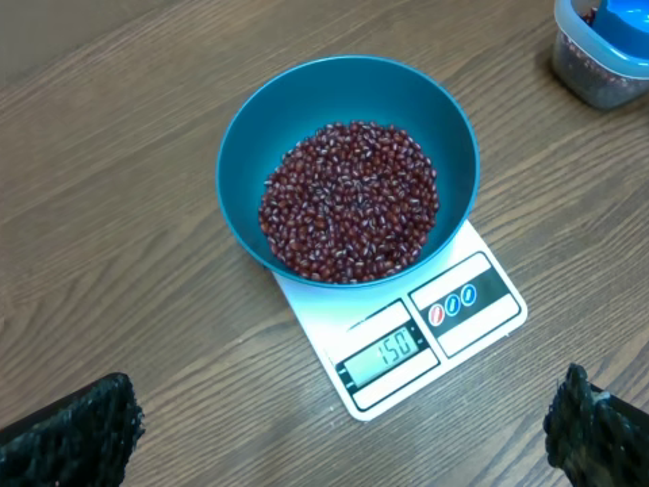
Lining my fingers up with the white scale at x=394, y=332 takes a sideways move of 3.1 centimeters right.
The horizontal offset in the image from the tool tip to the blue bowl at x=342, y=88 is 0.7 centimeters left.
Counting only the direction the gripper points, the white scale is ahead of the jaw tips by 19.0 centimeters.
